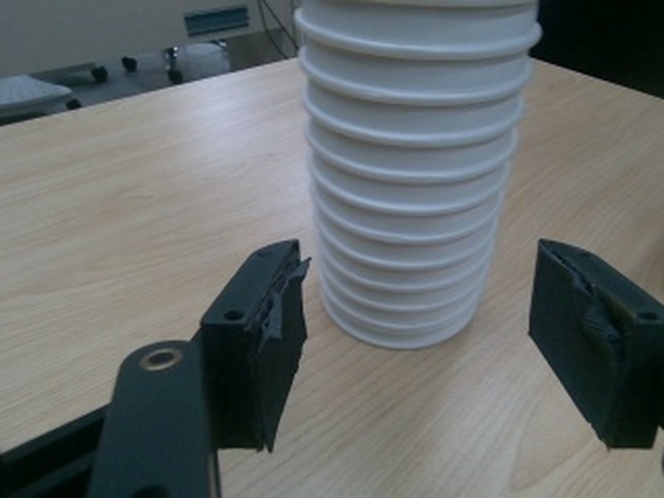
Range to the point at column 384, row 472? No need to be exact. I'd estimate 177 millimetres.
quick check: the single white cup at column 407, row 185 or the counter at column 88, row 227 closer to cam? The nearer one is the single white cup.
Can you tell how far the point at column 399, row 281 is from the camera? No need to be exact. I'd estimate 190 millimetres.
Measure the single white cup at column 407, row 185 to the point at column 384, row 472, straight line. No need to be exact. Just about 113 millimetres.
